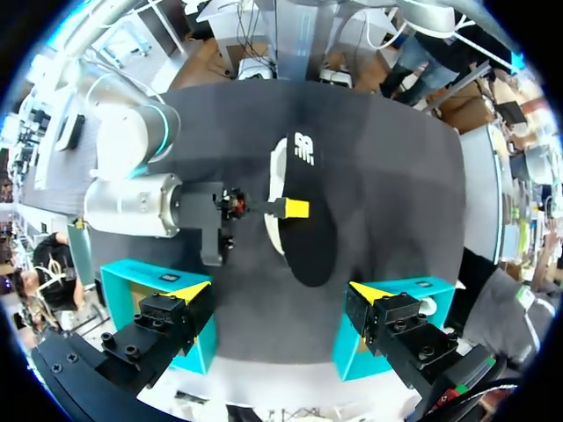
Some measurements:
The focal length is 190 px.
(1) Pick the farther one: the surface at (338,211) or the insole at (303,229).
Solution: the surface at (338,211)
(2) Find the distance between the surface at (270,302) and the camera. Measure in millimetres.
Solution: 505 millimeters
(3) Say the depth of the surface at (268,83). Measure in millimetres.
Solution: 501 millimeters
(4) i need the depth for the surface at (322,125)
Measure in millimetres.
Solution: 503 millimeters
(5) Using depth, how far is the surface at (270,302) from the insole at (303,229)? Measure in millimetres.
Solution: 344 millimeters
